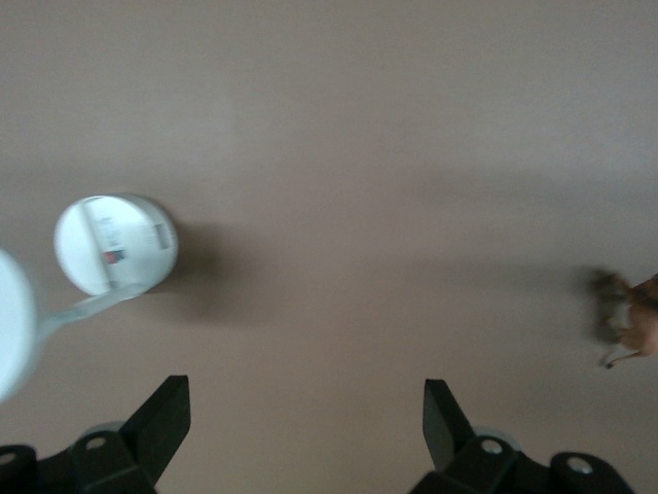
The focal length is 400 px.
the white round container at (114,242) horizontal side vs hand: Left.
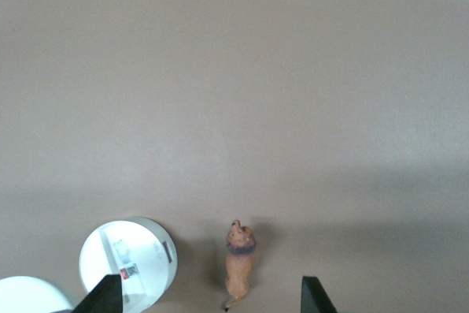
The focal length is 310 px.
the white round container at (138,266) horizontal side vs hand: Left.
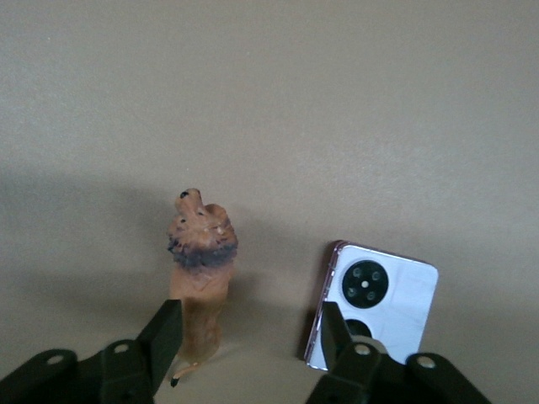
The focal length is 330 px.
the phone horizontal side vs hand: Right.
